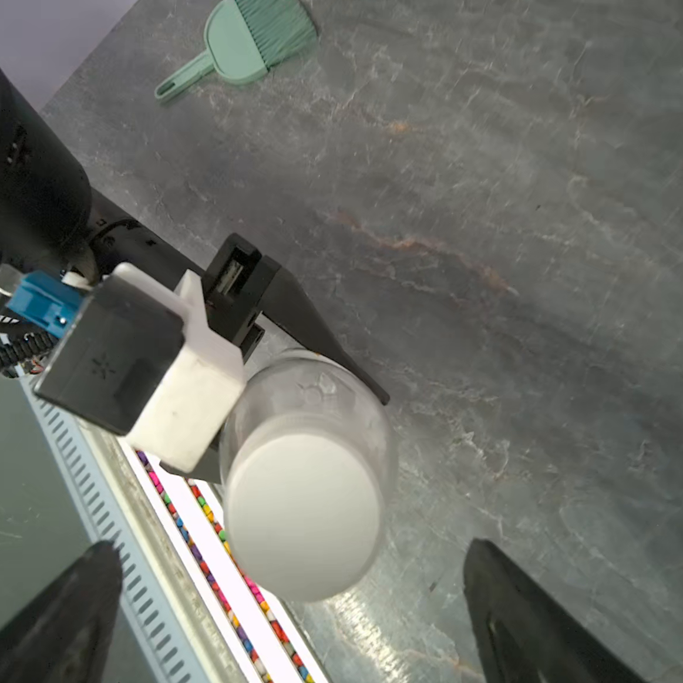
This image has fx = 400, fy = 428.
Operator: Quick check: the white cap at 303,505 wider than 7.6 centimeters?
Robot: No.
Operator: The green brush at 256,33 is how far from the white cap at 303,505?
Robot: 50.5 centimeters.
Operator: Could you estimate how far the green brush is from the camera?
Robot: 44.4 centimeters.
